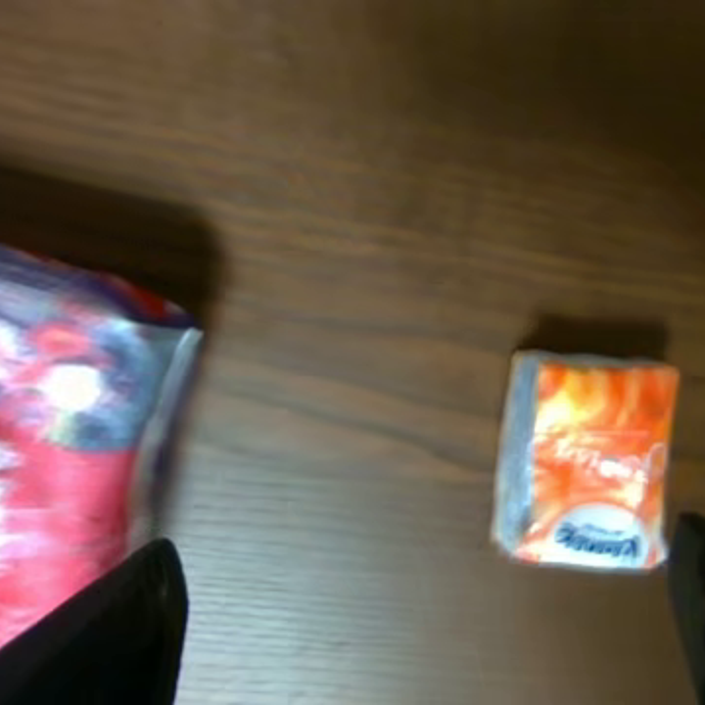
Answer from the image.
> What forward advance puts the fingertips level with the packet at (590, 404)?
4.4 inches forward.
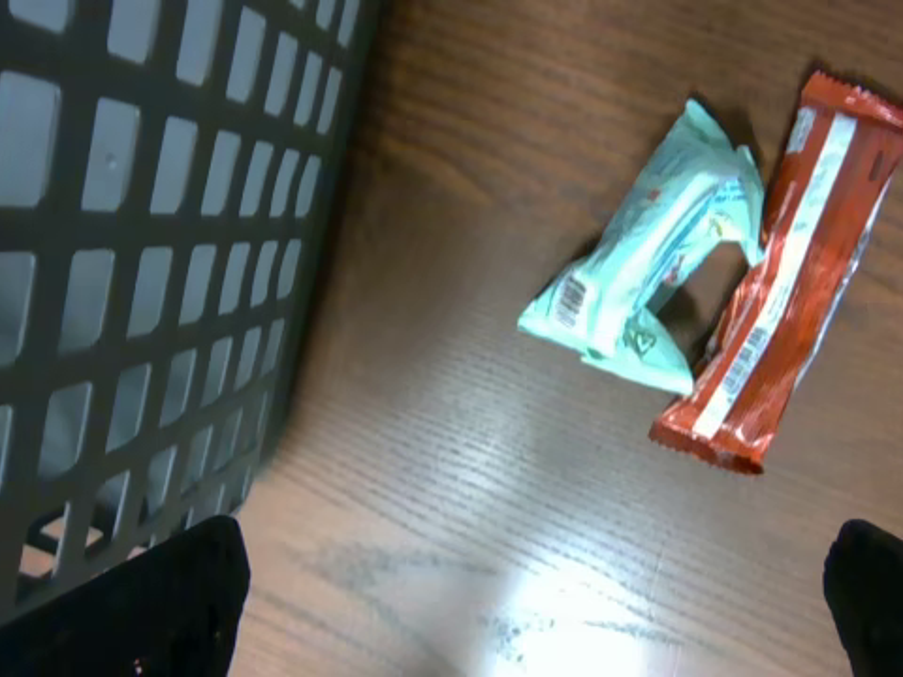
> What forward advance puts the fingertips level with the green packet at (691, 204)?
6.6 inches forward.
